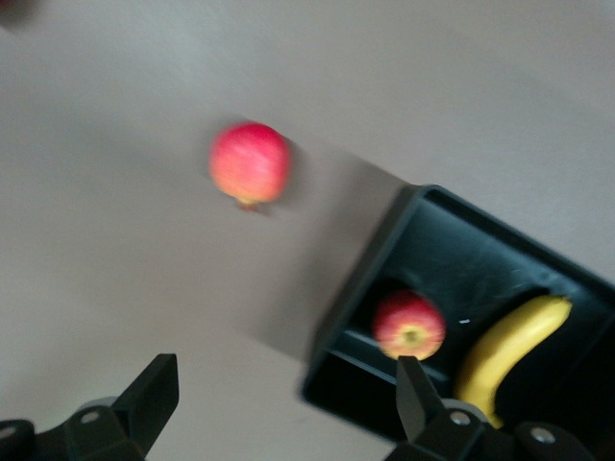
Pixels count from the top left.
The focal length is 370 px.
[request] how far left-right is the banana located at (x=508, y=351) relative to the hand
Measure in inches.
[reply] Maybe 9.0 inches right.
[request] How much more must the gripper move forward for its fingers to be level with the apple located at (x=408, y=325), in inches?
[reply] 8.0 inches from the fingertips.
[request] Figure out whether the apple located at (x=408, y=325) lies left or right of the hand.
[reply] Right!
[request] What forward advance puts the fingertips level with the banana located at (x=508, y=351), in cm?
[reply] Roughly 23.5 centimetres.
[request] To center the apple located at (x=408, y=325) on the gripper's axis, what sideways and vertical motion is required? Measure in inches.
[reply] Go 4.3 inches right and 1.8 inches down.
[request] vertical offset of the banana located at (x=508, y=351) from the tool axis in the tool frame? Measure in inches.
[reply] Move 3.4 inches down.
